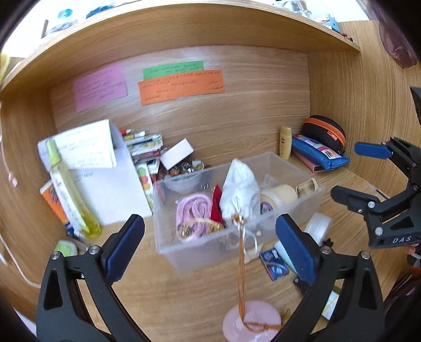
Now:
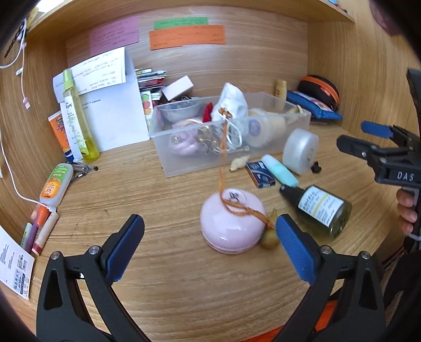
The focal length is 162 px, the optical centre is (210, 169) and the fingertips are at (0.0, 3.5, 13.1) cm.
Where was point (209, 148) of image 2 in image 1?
[221, 246]
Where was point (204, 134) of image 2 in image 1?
[216, 236]
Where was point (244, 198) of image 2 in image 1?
[262, 312]
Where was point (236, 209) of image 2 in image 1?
[256, 326]
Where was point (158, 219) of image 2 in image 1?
[180, 320]
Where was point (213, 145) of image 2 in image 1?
[226, 243]
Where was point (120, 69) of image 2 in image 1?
[108, 150]
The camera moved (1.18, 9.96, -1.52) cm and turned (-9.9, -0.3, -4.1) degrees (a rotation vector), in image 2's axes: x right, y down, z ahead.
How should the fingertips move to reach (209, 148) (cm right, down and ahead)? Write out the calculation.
Match in image 1: (221, 246)
Lens distortion: too large to triangulate
Estimated depth ≈ 22.3 cm
Right of the camera = (x - centre x) · depth / focal length = (209 - 210) · 22.3 / 162 = -0.1 cm
Down from the camera = (y - centre y) · depth / focal length = (148 - 169) · 22.3 / 162 = -2.9 cm
Offset = (right, down, depth) - fingertips = (-0.1, -2.9, 22.3) - (0.0, 3.5, 13.1) = (-0.1, -6.4, 9.2) cm
Between the fingers? no
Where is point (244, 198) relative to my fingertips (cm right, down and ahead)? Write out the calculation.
Match in image 1: (262, 312)
Lens distortion: too large to triangulate
Estimated depth ≈ 14.1 cm
Right of the camera = (x - centre x) · depth / focal length = (244 - 210) · 14.1 / 162 = 3.0 cm
Down from the camera = (y - centre y) · depth / focal length = (198 - 169) · 14.1 / 162 = 2.5 cm
Offset = (right, down, depth) - fingertips = (3.0, 2.5, 14.1) - (0.0, 3.5, 13.1) = (3.0, -1.0, 1.0) cm
Between the fingers? maybe
